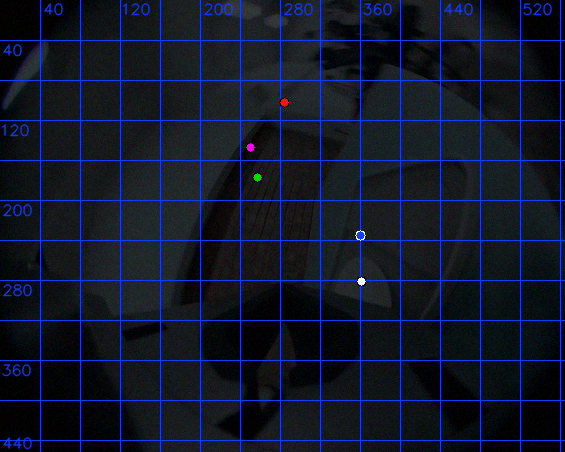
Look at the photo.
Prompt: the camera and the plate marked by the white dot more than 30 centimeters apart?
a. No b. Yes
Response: a. No

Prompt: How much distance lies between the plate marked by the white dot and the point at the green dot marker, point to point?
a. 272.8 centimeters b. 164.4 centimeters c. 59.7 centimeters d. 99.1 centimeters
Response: d. 99.1 centimeters

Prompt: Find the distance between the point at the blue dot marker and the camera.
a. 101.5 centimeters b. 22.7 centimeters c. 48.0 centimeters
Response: b. 22.7 centimeters

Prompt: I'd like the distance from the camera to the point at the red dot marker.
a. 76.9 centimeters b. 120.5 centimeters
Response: b. 120.5 centimeters

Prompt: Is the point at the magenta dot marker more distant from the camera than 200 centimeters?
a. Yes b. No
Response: b. No

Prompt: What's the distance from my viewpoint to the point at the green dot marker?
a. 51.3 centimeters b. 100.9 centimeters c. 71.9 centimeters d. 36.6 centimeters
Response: b. 100.9 centimeters

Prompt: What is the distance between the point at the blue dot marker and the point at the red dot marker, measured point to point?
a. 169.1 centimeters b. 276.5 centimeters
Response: a. 169.1 centimeters

